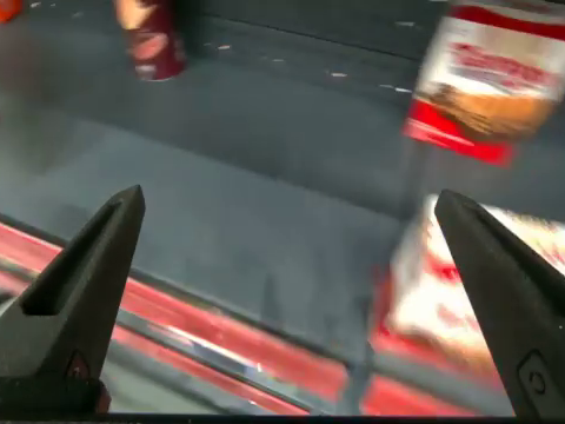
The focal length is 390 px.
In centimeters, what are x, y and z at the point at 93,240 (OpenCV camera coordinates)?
(-4.8, 0.7, 9.5)

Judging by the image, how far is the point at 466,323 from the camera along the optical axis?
0.729ft

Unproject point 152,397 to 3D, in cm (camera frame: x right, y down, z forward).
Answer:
(-35.5, 50.5, 102.7)

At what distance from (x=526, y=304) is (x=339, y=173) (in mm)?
316

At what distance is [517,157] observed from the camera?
41.3cm

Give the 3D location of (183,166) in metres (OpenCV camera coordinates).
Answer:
(-0.104, -0.047, 0.396)

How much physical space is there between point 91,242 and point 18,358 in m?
0.035

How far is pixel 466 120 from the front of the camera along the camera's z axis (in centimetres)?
40.1

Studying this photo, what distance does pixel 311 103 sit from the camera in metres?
0.445

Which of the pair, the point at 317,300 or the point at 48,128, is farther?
the point at 48,128

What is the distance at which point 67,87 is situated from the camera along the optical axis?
1.507 ft

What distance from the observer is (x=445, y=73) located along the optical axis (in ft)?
1.269

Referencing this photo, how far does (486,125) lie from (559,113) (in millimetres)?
120

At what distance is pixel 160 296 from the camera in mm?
324

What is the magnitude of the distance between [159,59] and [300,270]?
300 millimetres

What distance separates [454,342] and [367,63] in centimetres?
35.8

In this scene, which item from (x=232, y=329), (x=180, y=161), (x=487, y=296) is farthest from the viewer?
(x=180, y=161)

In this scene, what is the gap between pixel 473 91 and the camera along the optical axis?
15.16 inches

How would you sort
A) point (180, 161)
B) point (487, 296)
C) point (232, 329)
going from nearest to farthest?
point (487, 296)
point (232, 329)
point (180, 161)

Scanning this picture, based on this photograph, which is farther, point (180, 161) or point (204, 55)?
point (204, 55)

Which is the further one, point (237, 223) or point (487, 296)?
point (237, 223)

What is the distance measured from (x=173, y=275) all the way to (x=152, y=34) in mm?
269

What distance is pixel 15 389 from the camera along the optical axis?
5.8 cm
